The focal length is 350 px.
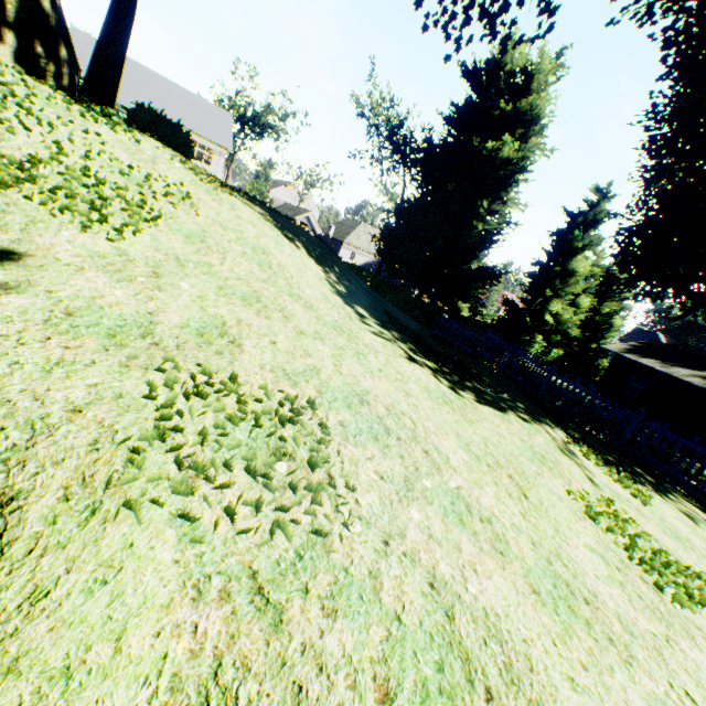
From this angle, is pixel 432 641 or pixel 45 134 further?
pixel 45 134

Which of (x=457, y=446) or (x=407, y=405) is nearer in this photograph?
(x=457, y=446)

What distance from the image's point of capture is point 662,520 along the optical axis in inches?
214

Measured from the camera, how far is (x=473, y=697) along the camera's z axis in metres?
1.60

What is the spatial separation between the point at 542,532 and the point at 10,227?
5.52 m

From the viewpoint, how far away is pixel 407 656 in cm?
157

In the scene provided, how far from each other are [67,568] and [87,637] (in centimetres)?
29

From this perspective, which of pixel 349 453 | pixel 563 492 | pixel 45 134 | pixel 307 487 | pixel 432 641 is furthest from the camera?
pixel 45 134

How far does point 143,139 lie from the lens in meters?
7.34

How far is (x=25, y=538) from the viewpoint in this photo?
140cm

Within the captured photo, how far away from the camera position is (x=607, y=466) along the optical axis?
6.73 metres

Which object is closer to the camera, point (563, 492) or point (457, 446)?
point (457, 446)

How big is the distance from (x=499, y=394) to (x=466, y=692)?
6.32 metres

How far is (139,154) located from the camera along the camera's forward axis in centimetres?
632

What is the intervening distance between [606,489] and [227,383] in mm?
5629

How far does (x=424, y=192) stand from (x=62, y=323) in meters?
35.5

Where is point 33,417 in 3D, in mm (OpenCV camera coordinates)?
(-1535, 310, 1696)

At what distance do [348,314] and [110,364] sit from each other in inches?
185

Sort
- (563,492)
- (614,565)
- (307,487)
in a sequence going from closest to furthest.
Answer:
1. (307,487)
2. (614,565)
3. (563,492)

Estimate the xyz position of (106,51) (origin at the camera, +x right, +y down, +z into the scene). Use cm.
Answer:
(-718, -879, 1028)

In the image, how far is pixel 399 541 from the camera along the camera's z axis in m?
2.11

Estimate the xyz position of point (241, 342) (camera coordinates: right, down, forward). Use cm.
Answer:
(-108, -10, 341)

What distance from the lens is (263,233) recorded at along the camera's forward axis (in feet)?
24.3
